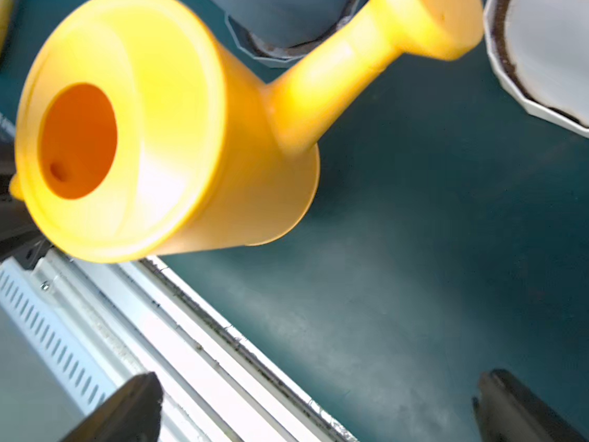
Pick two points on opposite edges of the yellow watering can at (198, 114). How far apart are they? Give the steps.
Actual span ≈ 18.4 cm
Opposite edges: (16, 166), (482, 34)
Apparent span = √((482 − 16)² + (166 − 34)²) = 484 px
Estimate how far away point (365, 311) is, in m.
0.263
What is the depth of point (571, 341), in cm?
21.9
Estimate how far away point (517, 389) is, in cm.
8.1
